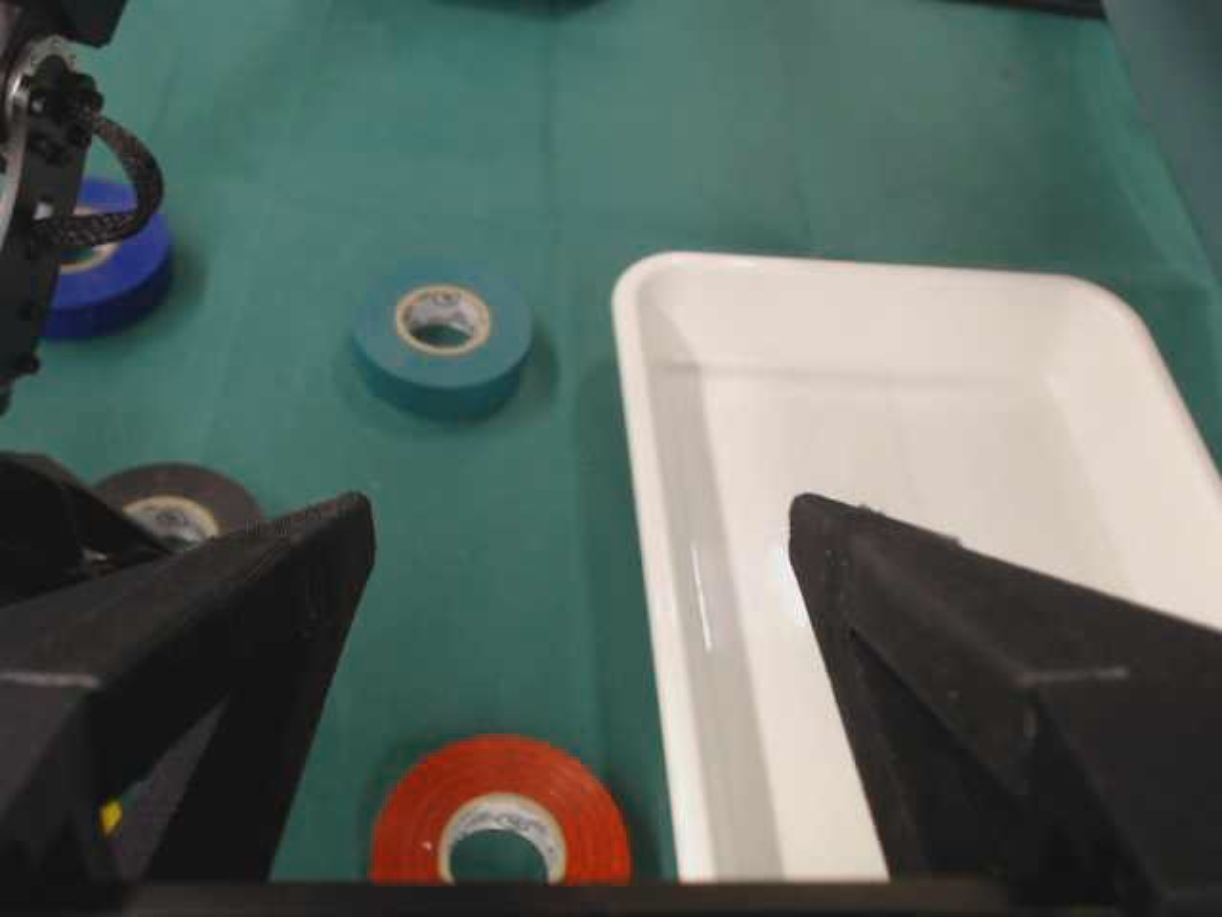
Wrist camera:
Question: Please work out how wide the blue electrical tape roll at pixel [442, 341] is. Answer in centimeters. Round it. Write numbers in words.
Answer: seven centimetres

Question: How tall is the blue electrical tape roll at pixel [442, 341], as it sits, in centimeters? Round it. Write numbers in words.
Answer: two centimetres

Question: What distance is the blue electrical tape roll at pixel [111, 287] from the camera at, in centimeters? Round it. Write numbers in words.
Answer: forty-five centimetres

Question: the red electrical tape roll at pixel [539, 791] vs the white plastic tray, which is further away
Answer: the white plastic tray

